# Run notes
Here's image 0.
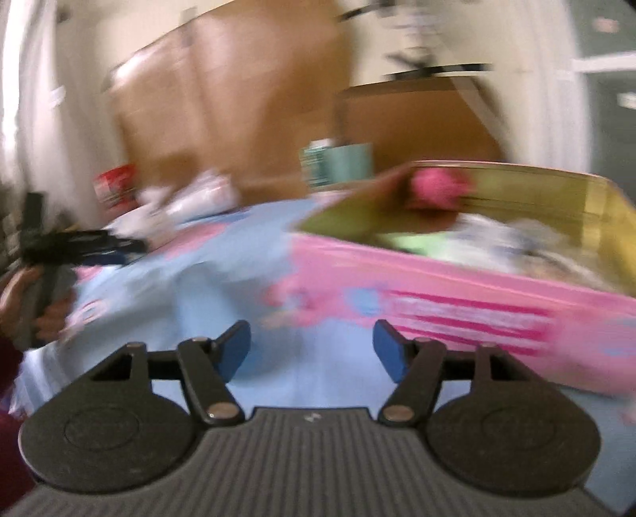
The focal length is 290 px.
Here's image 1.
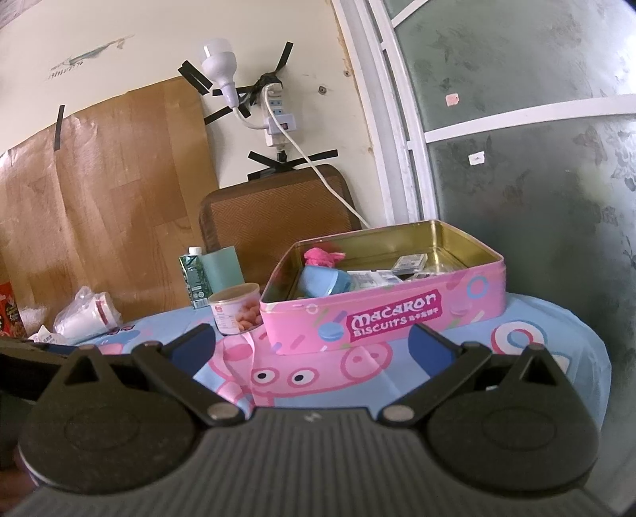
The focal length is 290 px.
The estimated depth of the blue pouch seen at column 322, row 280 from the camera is 41.3 cm.
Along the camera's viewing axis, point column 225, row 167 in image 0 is 74.3 cm out.
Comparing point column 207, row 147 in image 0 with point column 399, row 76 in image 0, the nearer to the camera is point column 399, row 76 in image 0.
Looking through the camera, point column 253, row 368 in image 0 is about 21.0 cm away.
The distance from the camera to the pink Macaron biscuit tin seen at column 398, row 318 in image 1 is 31.6 cm.
